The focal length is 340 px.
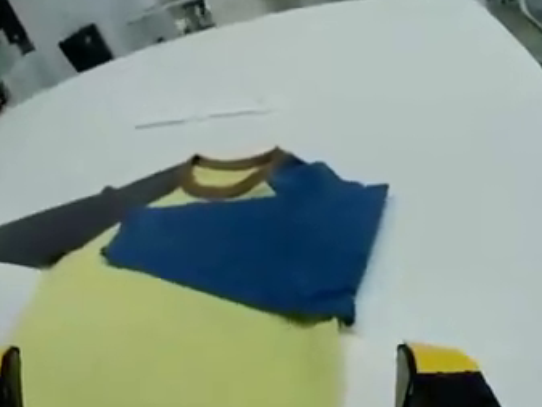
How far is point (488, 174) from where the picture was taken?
29.5cm

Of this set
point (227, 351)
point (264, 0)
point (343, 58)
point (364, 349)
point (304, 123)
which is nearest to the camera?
point (364, 349)

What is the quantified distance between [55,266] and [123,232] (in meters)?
0.110

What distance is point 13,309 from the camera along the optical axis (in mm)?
332

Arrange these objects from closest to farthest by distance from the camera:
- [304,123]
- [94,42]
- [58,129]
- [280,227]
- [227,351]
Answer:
[227,351]
[280,227]
[304,123]
[58,129]
[94,42]

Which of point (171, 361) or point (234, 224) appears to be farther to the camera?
point (234, 224)

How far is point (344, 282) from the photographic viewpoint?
0.252 metres

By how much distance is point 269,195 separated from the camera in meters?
0.355

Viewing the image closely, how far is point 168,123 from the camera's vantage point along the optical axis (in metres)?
0.572

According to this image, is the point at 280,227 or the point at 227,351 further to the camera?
the point at 280,227

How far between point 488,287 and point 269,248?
0.633ft

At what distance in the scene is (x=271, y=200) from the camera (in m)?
0.349

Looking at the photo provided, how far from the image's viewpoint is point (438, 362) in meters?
0.090

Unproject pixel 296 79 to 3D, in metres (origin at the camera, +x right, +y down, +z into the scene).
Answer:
(0.049, -0.208, 0.551)

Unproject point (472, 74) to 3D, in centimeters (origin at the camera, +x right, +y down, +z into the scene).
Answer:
(31.2, -18.7, 42.5)

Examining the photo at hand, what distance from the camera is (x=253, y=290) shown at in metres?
0.276

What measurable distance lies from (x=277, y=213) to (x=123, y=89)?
0.728 meters

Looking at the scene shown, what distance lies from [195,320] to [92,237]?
0.213m

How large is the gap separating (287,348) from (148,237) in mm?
207

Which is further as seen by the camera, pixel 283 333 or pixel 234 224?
pixel 234 224

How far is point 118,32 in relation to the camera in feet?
8.494

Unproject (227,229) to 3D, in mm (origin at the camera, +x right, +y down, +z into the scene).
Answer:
(-43, 26, 338)

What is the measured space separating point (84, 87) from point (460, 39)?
3.841 feet
